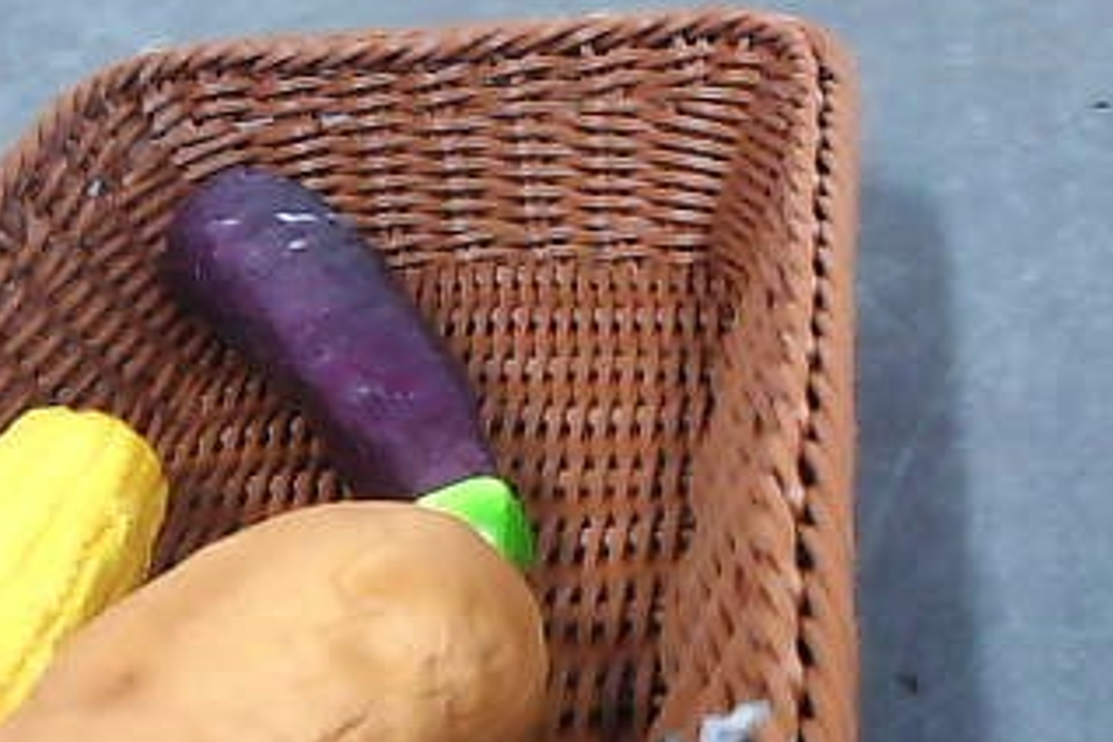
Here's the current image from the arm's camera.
the eggplant at 330,337 aperture needed: 2.8cm
the potato at 243,740 depth: 20.6cm
straight-line distance the potato at 243,740 to the eggplant at 330,337: 12.3cm
viewer distance to the eggplant at 330,337: 31.2cm
